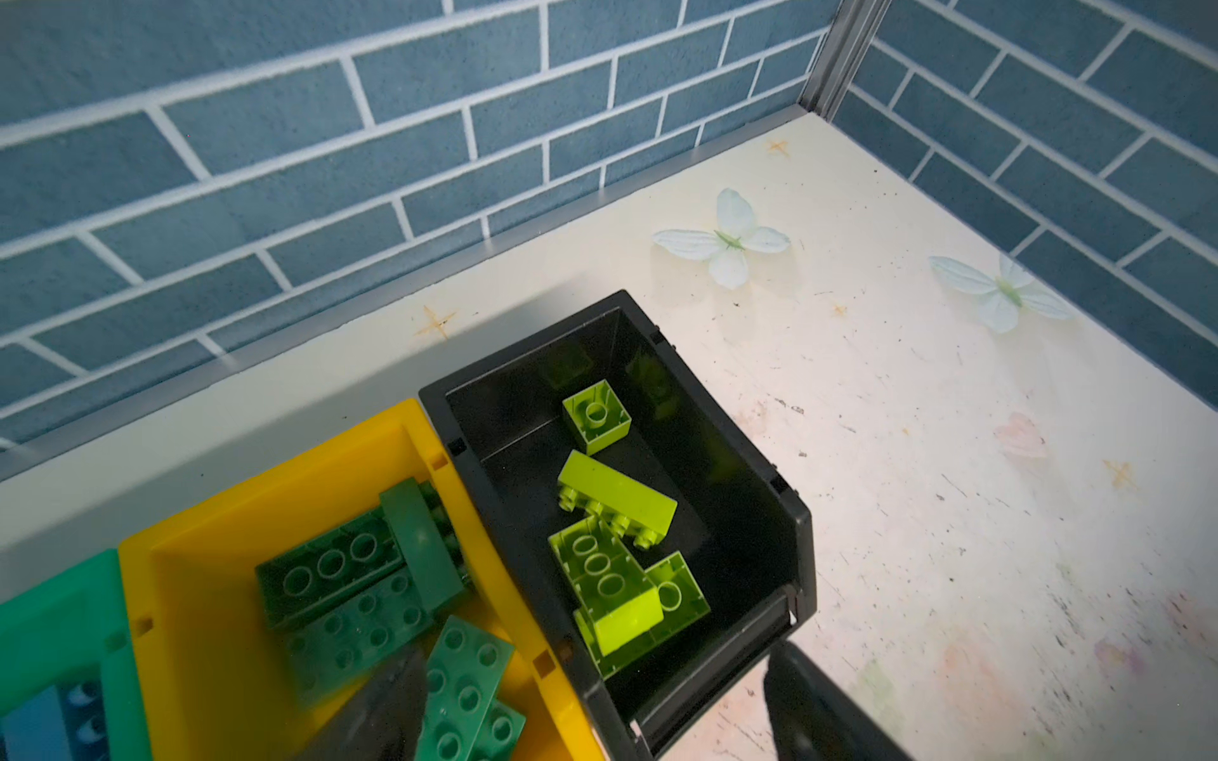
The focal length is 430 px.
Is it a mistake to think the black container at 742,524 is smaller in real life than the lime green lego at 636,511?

yes

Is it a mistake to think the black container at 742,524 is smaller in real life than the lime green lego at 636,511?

yes

